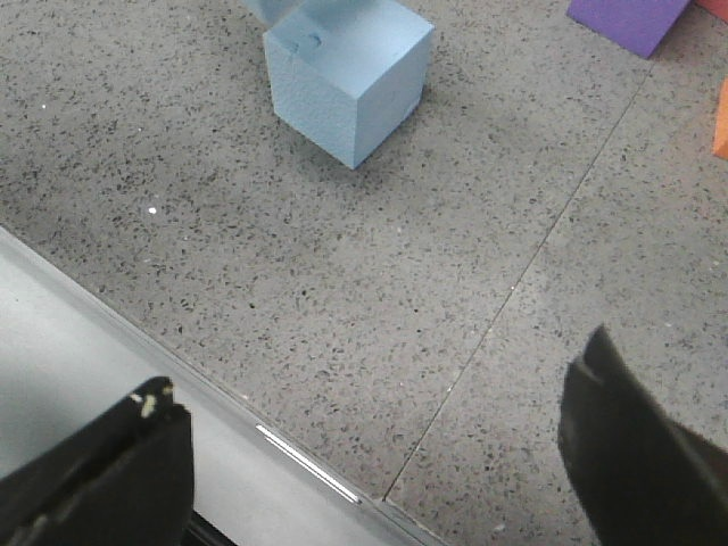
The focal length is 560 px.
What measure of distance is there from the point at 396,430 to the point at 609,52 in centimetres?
27.0

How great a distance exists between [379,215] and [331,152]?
0.046 meters

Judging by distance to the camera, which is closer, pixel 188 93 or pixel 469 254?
pixel 469 254

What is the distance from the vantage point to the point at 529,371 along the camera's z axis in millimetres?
268

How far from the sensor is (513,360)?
270 mm

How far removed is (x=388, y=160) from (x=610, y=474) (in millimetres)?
238

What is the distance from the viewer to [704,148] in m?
0.329

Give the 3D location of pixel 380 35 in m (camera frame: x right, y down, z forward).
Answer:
(0.010, -0.107, 0.270)

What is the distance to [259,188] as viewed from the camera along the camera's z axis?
0.302 metres

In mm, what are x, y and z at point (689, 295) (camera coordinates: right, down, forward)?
(169, 18, 290)

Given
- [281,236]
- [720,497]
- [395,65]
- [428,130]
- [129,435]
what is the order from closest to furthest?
[720,497] → [129,435] → [395,65] → [281,236] → [428,130]

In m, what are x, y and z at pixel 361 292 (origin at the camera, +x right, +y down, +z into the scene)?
(0.000, 0.017, 0.280)

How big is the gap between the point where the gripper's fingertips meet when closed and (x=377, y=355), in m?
0.152

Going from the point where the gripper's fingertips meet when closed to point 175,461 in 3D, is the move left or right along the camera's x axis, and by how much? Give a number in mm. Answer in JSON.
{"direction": "left", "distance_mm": 38}

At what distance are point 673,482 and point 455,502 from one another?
0.181m

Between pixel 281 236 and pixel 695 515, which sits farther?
pixel 281 236

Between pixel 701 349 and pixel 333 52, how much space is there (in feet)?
0.752

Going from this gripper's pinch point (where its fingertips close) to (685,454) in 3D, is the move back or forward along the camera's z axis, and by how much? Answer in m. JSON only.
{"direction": "back", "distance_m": 0.037}

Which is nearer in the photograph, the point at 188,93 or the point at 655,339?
the point at 655,339

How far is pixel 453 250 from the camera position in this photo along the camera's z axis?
293mm

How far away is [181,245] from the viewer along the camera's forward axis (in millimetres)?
286

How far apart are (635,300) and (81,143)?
0.304 metres

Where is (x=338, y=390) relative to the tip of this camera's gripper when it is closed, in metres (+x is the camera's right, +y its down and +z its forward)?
(-0.013, 0.029, 0.143)

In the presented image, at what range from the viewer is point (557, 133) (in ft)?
1.075

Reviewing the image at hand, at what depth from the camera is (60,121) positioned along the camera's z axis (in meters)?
0.312

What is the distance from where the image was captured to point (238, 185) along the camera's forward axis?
30.2 centimetres

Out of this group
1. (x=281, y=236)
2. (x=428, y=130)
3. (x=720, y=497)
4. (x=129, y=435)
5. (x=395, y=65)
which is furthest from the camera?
(x=428, y=130)
